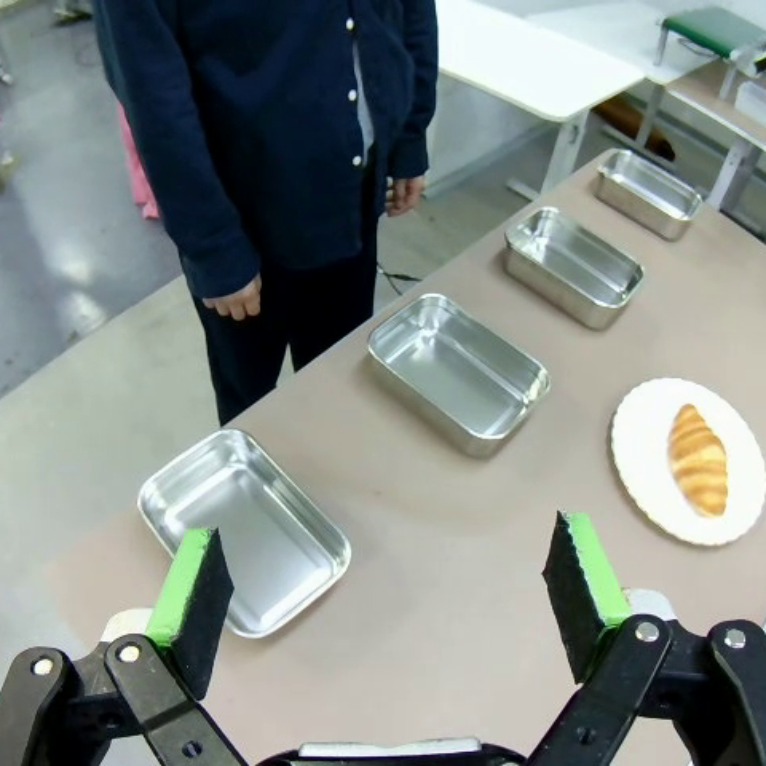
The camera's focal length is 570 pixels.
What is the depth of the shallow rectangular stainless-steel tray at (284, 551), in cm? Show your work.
Physical size ~ 19.2 cm
Edge pixels: (184, 454), (306, 605)
Size in pixels = sqrt((306 - 184)**2 + (605 - 454)**2) = 194 px
Distance from the camera = focal length * physical size / size in pixels = 570 * 19.2 / 194 = 56.4 cm
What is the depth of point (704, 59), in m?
1.551
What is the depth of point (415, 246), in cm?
209.9
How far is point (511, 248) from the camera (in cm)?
74.7
